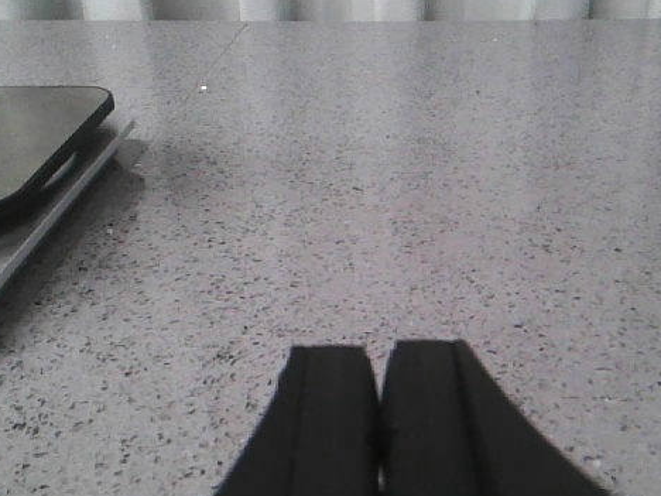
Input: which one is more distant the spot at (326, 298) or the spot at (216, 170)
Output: The spot at (216, 170)
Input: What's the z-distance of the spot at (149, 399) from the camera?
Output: 9.0 inches
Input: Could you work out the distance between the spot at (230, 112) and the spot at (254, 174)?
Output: 3.9 inches
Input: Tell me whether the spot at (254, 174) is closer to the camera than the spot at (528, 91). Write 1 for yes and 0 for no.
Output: 1
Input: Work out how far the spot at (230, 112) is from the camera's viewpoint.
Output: 17.8 inches
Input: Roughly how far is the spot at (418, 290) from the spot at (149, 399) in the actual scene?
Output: 4.2 inches
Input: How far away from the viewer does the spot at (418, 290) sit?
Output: 10.8 inches
